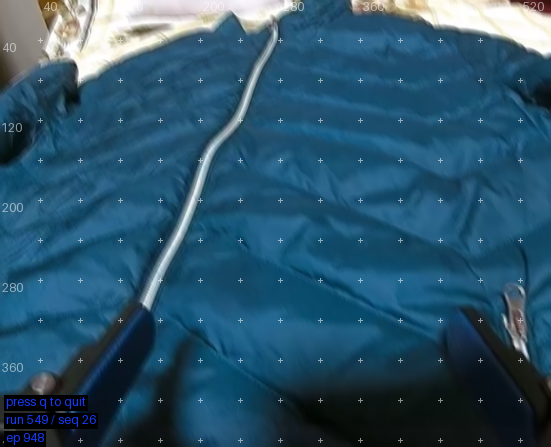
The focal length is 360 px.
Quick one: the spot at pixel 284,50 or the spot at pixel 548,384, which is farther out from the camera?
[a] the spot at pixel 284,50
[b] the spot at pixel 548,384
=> [a] the spot at pixel 284,50
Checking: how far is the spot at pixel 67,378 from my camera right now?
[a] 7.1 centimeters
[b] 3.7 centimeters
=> [a] 7.1 centimeters
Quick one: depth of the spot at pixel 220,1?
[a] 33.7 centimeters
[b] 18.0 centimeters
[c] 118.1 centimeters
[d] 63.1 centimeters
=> [d] 63.1 centimeters
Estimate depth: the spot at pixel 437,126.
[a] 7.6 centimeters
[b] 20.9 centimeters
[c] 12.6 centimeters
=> [b] 20.9 centimeters
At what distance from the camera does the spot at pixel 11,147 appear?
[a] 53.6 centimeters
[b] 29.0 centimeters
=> [b] 29.0 centimeters
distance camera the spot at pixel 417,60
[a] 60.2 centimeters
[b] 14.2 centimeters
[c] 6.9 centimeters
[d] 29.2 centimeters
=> [d] 29.2 centimeters
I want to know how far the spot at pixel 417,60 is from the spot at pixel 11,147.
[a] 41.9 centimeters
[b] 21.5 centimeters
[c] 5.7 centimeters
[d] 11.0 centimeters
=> [a] 41.9 centimeters
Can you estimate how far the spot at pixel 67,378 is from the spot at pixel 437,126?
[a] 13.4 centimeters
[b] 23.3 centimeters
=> [b] 23.3 centimeters
